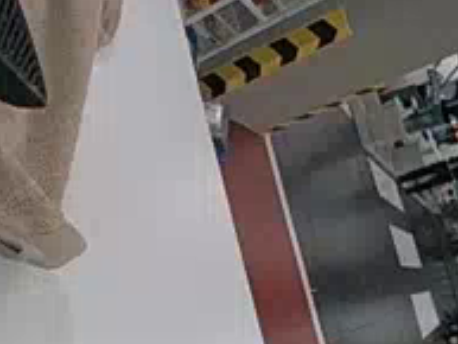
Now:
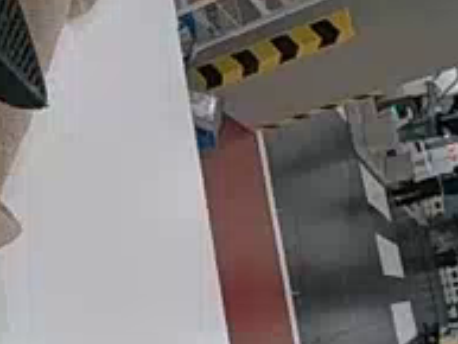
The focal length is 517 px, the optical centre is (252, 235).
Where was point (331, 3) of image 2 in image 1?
[326, 3]
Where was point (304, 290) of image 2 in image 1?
[323, 287]
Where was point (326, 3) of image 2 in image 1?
[321, 4]
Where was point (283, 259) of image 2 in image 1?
[300, 258]
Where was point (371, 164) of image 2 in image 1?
[379, 157]
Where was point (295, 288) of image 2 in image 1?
[314, 285]
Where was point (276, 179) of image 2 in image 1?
[286, 179]
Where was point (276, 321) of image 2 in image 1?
[298, 319]
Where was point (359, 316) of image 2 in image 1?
[380, 309]
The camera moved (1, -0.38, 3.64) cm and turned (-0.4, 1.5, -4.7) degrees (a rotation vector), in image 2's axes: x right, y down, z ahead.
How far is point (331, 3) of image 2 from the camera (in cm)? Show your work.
In image 1: (326, 3)
Lens distortion: small
With the camera's turn undone = (326, 3) rotated by (0.4, -1.5, 4.7) degrees = (331, 6)
Disparity in y = 6 - 3 = 3 px, too small to triangulate
Depth by eye ≈ 213.9 cm
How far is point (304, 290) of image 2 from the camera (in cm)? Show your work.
In image 1: (323, 287)
Lens distortion: small
With the camera's turn undone = (323, 287) rotated by (0.4, -1.5, 4.7) degrees = (305, 288)
Disparity in y = 288 - 290 = -2 px, too small to triangulate
Depth by eye ≈ 347.5 cm
